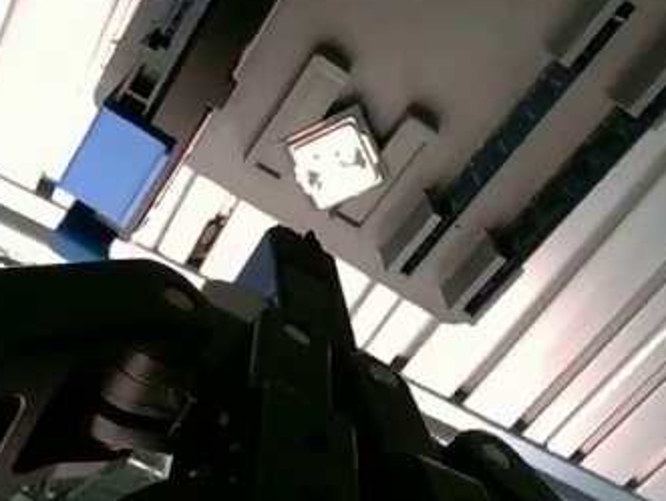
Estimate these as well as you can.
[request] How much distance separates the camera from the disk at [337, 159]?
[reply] About 35.2 cm
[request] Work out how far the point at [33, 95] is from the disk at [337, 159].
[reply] About 13.9 cm
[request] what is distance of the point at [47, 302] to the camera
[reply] About 9.7 cm
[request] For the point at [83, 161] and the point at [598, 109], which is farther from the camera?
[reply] The point at [598, 109]
